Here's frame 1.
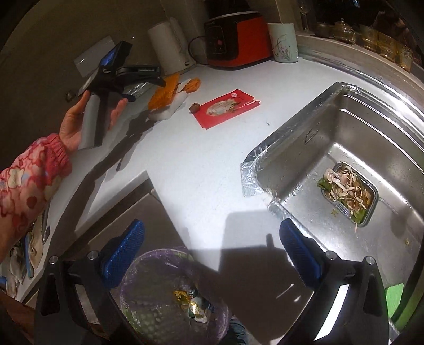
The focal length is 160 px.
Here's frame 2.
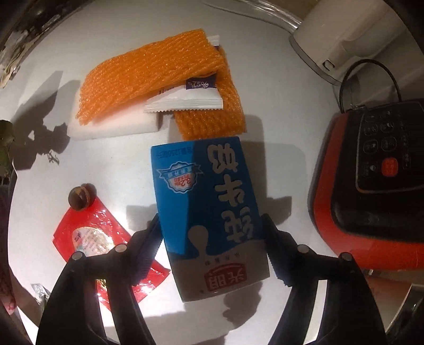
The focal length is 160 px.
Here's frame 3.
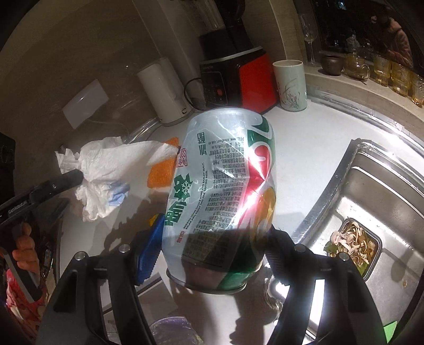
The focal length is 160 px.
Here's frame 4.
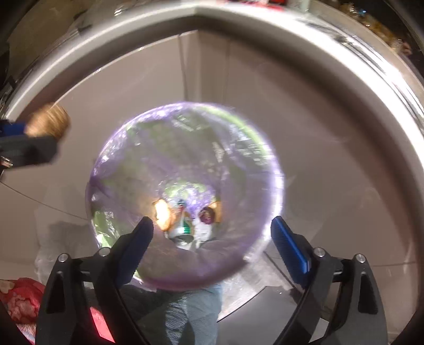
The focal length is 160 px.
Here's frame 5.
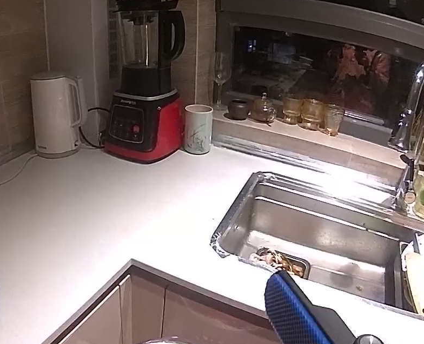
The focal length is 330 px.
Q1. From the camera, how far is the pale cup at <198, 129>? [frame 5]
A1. 98.6 centimeters.

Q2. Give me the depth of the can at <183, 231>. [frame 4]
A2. 34.8 centimeters.

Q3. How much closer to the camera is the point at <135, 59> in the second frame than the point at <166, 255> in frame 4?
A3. 10.5 centimeters.

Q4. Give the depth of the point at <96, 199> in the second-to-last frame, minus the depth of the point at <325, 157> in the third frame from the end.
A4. -7.7 centimeters.

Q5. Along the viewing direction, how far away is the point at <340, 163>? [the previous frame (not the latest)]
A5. 15.6 centimeters.

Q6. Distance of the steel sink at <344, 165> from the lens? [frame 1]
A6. 34.2 centimeters.

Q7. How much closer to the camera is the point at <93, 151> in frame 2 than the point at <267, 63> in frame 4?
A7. 3.3 centimeters.

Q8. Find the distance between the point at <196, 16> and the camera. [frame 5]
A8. 94.6 centimeters.

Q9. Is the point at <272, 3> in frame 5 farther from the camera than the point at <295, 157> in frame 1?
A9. Yes.

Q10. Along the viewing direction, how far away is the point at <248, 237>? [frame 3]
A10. 7.0 centimeters.

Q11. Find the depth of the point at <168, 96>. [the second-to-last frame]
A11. 30.1 centimeters.

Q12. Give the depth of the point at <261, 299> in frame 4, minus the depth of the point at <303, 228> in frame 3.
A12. 43.8 centimeters.

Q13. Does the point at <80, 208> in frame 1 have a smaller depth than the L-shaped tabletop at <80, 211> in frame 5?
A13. Yes.

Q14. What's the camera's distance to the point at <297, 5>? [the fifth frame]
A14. 94.9 centimeters.

